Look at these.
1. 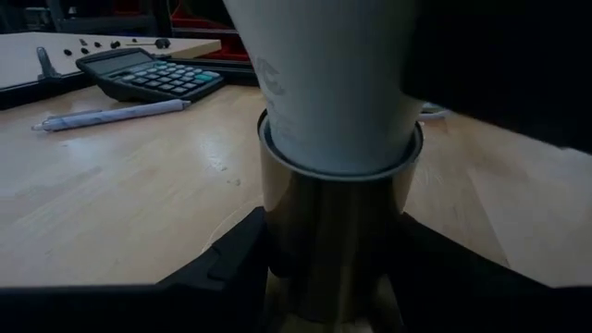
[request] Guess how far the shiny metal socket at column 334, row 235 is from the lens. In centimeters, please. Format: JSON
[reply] {"value_cm": 7.7}
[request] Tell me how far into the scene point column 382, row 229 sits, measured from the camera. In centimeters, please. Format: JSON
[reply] {"value_cm": 8.1}
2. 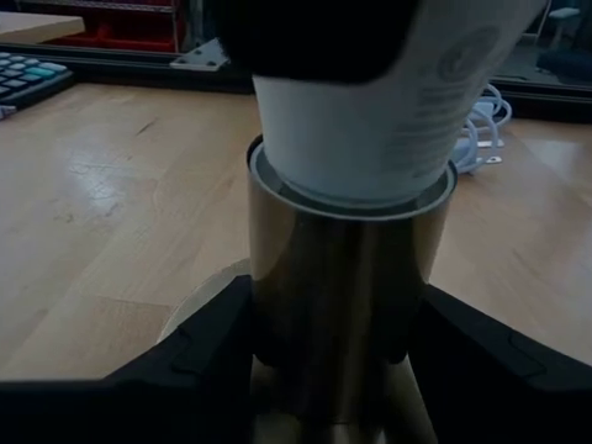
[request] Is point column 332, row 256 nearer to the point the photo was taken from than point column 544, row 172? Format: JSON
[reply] {"value": true}
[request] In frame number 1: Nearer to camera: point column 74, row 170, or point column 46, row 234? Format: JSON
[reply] {"value": "point column 46, row 234"}
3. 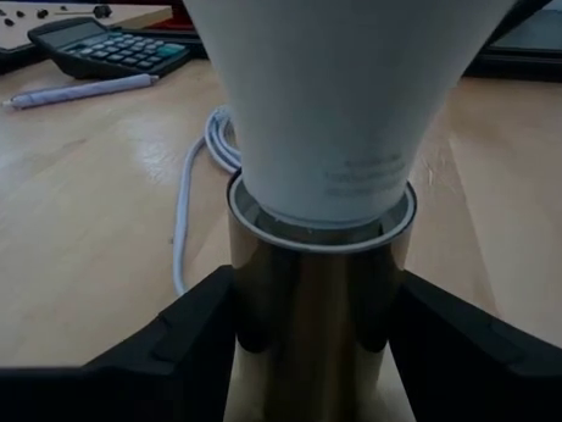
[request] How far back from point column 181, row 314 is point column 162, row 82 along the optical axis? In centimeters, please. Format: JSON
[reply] {"value_cm": 34.3}
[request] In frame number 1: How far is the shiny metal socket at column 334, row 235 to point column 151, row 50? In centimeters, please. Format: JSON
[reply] {"value_cm": 79.1}
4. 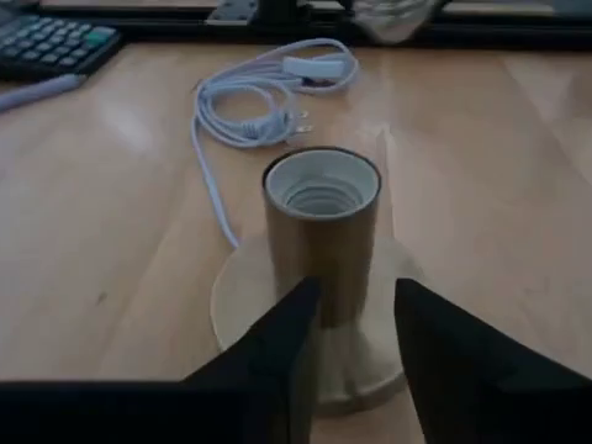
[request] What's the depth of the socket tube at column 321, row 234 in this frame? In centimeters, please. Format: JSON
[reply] {"value_cm": 11.4}
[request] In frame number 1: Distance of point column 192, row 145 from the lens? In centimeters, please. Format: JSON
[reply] {"value_cm": 25.5}
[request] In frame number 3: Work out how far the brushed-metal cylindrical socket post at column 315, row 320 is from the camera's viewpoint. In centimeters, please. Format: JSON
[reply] {"value_cm": 7.9}
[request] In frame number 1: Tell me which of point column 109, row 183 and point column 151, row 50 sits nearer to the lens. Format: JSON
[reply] {"value": "point column 109, row 183"}
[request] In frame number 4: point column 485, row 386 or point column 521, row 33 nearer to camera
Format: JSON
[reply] {"value": "point column 485, row 386"}
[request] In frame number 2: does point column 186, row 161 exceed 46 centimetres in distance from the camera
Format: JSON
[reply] {"value": false}
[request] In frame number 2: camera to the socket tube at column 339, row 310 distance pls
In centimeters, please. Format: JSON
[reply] {"value_cm": 7.7}
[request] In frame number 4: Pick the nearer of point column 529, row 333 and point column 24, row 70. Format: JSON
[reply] {"value": "point column 529, row 333"}
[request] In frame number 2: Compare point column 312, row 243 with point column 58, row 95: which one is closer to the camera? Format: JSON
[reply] {"value": "point column 312, row 243"}
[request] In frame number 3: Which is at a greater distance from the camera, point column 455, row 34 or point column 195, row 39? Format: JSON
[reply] {"value": "point column 195, row 39"}
